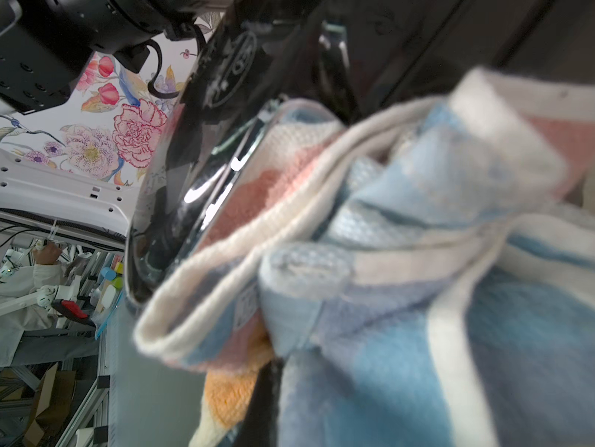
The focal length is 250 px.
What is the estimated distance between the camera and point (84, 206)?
0.316m

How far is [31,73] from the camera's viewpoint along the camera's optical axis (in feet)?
0.472

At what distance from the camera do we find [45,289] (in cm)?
101.8

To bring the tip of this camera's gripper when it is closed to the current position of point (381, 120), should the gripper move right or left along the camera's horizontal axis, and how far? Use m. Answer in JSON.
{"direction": "right", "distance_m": 0.023}

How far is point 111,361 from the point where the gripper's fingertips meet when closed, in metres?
0.803

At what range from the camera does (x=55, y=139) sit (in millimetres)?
532

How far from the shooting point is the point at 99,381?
2.010ft

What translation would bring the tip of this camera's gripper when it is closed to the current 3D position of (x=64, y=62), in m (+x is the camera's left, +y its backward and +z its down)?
(0.141, -0.048, -0.140)

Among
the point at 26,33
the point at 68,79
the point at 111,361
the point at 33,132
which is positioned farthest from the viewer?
the point at 111,361

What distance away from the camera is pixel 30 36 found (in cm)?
13.0

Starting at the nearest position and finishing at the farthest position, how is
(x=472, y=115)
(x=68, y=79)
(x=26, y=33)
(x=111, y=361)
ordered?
(x=472, y=115), (x=26, y=33), (x=68, y=79), (x=111, y=361)

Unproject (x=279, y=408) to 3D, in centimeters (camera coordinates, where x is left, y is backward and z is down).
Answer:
(0.4, -6.0, 4.0)

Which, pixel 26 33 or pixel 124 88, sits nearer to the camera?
pixel 26 33

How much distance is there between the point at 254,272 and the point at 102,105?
0.707 m

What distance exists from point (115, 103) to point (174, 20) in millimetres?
567

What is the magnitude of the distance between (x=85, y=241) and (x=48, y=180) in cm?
16.4

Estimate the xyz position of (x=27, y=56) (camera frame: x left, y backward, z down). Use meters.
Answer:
(0.160, -0.137, -0.092)

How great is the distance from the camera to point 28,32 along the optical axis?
129 millimetres

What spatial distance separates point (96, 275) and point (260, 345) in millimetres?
1253

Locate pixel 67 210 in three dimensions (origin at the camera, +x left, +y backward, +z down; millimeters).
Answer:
(298, -309, -15)

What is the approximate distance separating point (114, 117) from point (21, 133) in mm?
178

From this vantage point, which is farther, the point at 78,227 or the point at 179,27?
the point at 78,227

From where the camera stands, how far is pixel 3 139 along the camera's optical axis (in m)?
0.488

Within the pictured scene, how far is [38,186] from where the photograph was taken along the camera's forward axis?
286 mm

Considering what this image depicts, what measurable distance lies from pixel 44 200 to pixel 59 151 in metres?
0.370

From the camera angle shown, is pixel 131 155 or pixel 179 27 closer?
pixel 179 27

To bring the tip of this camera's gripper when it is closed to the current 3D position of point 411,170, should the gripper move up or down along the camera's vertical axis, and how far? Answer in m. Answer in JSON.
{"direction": "up", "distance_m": 0.057}
